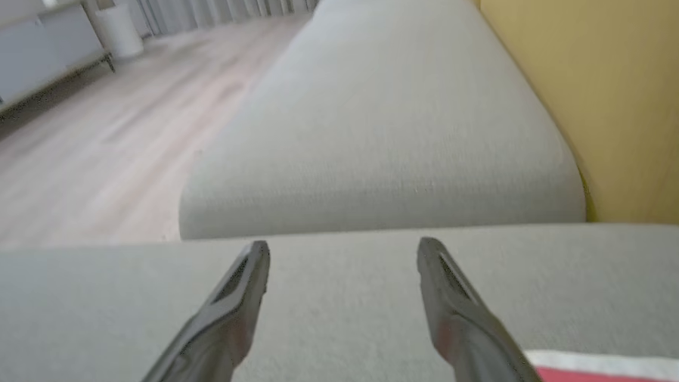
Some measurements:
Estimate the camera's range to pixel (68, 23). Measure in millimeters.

2351 millimeters

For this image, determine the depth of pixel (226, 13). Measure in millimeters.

3449 millimeters

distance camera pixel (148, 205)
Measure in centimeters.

116.3 centimeters

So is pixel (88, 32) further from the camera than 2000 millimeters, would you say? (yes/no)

yes

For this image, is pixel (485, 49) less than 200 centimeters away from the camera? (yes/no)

yes

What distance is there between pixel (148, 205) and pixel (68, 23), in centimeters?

195.0 centimeters

